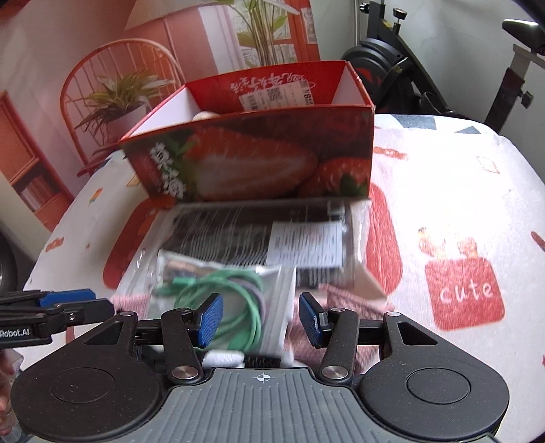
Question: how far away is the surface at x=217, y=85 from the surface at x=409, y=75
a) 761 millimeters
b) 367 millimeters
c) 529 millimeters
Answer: a

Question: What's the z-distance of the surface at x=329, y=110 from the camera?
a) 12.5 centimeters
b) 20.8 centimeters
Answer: b

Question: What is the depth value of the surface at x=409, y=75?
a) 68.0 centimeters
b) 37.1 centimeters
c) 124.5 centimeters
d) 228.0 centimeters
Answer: a

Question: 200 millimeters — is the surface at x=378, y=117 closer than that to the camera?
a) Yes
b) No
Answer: b

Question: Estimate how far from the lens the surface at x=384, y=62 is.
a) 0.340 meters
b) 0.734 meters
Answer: b

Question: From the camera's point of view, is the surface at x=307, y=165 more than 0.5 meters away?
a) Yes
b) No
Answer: b

